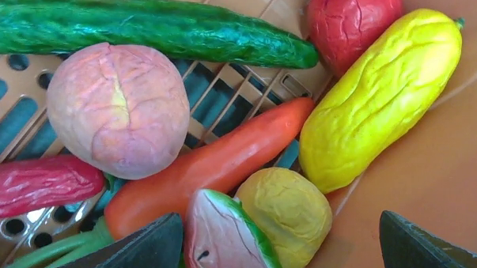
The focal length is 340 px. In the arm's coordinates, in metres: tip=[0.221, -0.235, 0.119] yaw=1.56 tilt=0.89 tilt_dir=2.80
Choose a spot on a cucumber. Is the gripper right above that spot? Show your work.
Cucumber: at (0, 21)
Going straight down, the gripper lands at: (256, 208)
Error right in the image ≈ -0.111 m
Error up in the image ≈ 0.088 m
Image right, in the arm's axes = (cos(yaw), sin(yaw)) = (cos(1.56), sin(1.56)) = (0.011, 1.000)
Image up, in the arm's axes = (-sin(yaw), cos(yaw)) = (-1.000, 0.011)
Move = error right × image right + error up × image up = -0.111 × (0.011, 1.000) + 0.088 × (-1.000, 0.011) = (-0.089, -0.110) m
New position = tip + move = (0.221, -0.235) + (-0.089, -0.110) = (0.132, -0.345) m
Length of the move = √((-0.089)² + (-0.110)²) = 0.141 m
Lined up (within 0.02 m)? 0.141 ≥ 0.02, so no
